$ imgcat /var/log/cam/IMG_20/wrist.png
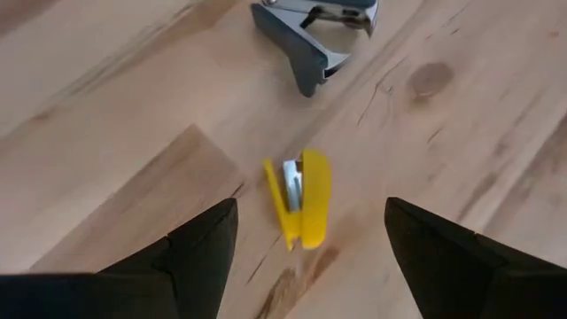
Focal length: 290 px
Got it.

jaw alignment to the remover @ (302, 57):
left by 0 cm; up by 5 cm
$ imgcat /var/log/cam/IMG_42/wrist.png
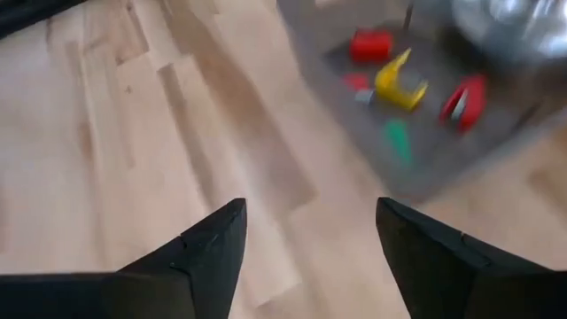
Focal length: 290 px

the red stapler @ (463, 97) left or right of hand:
right
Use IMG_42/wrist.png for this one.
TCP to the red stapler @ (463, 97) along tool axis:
14 cm
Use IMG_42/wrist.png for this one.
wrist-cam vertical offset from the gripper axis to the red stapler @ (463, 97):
up by 2 cm
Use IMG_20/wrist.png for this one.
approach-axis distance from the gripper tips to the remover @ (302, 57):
4 cm
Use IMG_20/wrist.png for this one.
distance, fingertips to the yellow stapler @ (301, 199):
1 cm
